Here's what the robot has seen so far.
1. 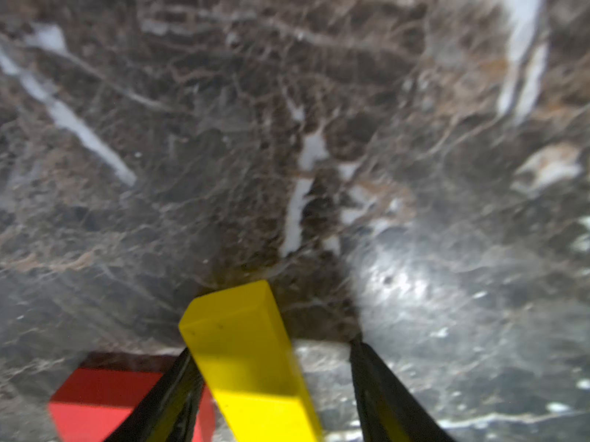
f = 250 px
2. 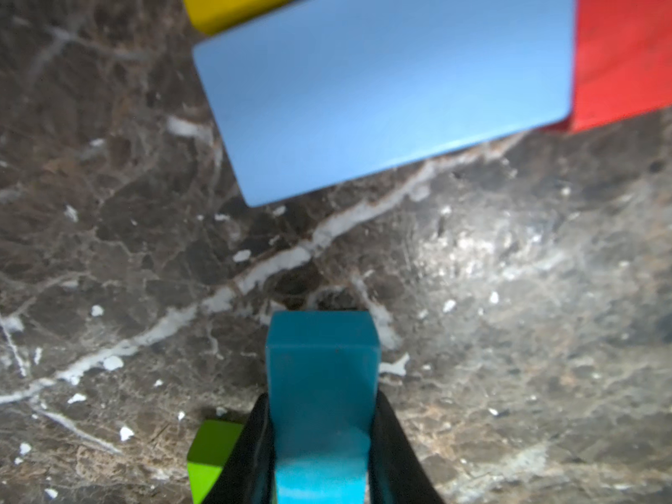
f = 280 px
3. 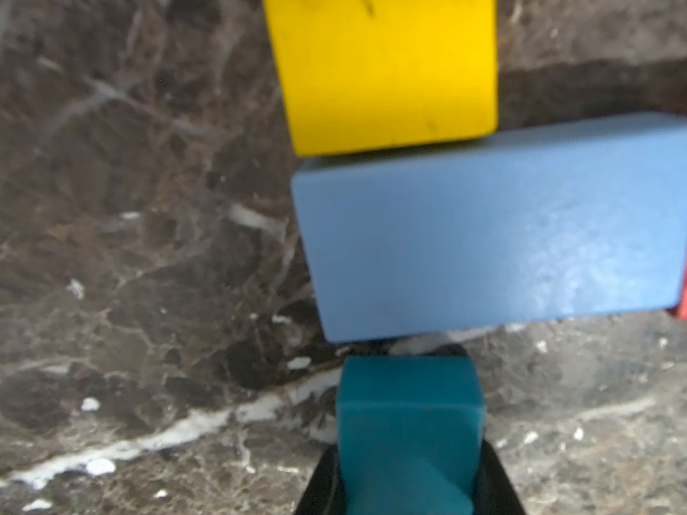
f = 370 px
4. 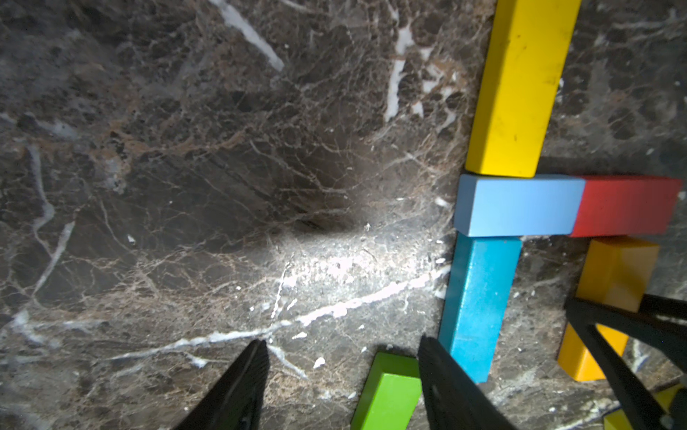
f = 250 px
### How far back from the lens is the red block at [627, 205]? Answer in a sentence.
In camera coordinates, the red block at [627, 205] has a depth of 135 mm.

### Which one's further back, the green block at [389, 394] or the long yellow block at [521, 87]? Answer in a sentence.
Between the long yellow block at [521, 87] and the green block at [389, 394], the one that lies farther from the camera is the green block.

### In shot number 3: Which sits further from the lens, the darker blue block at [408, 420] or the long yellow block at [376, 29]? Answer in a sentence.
Checking the long yellow block at [376, 29] against the darker blue block at [408, 420], the farther from the camera turns out to be the darker blue block.

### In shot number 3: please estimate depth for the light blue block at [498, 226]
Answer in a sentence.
The z-distance from the camera to the light blue block at [498, 226] is 53 mm.

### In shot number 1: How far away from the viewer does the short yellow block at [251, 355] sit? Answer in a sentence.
The camera is separated from the short yellow block at [251, 355] by 78 mm.

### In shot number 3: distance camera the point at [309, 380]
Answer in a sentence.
The camera sees the point at [309, 380] at a depth of 89 mm.

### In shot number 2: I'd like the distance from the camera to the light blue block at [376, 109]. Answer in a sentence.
The light blue block at [376, 109] sits 48 mm from the camera.

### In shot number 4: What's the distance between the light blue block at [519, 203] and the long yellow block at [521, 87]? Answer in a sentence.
Going straight from the light blue block at [519, 203] to the long yellow block at [521, 87] covers 52 mm.

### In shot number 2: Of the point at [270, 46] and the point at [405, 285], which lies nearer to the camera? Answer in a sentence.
Of the point at [270, 46] and the point at [405, 285], the shallower in depth is the point at [270, 46].

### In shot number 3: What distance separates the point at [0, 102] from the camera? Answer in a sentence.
The camera is separated from the point at [0, 102] by 74 mm.

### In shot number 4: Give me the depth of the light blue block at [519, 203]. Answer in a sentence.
Measured from the camera, the light blue block at [519, 203] is 127 mm away.

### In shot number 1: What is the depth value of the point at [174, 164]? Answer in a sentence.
Seen from the camera, the point at [174, 164] lies at a depth of 73 mm.

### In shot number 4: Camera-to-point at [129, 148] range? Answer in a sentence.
The point at [129, 148] lies at roughly 111 mm from the camera.

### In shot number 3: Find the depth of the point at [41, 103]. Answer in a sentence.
The camera is separated from the point at [41, 103] by 73 mm.

